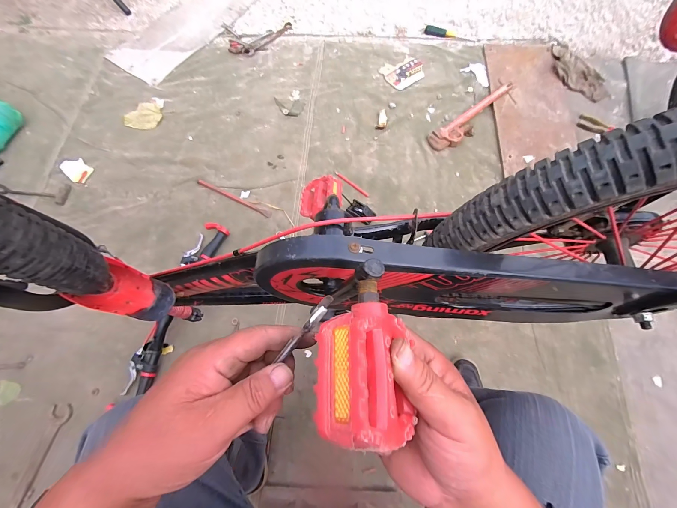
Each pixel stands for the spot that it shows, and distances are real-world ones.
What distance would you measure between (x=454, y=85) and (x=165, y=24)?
1183mm

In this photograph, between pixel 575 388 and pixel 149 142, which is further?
pixel 149 142

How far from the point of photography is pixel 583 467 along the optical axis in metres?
0.282

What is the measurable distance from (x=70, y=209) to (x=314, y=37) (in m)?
1.076

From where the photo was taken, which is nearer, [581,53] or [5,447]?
[5,447]

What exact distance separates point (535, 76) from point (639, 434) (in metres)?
1.157

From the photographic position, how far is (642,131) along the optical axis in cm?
19.1

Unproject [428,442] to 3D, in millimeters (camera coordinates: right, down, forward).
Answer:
(55, 116, 176)

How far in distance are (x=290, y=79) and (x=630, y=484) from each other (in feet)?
4.993

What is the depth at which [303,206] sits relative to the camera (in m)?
0.525

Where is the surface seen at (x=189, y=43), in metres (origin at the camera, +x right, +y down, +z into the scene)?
(-0.584, -0.826, 1.131)

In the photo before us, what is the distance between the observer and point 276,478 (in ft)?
2.245

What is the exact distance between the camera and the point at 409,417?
18.1cm

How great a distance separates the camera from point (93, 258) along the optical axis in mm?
318

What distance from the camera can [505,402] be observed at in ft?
1.120

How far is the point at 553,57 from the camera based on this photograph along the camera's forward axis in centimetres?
107.4

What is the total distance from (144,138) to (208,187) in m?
0.313

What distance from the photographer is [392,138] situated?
1.000m

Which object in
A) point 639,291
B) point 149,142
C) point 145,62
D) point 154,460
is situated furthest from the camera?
point 145,62

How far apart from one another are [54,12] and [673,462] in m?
2.524

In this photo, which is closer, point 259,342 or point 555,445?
point 259,342

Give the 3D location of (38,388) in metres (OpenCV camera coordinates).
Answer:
(-0.826, 0.370, 0.793)

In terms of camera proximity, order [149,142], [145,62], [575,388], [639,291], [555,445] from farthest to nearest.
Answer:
[145,62]
[149,142]
[575,388]
[639,291]
[555,445]
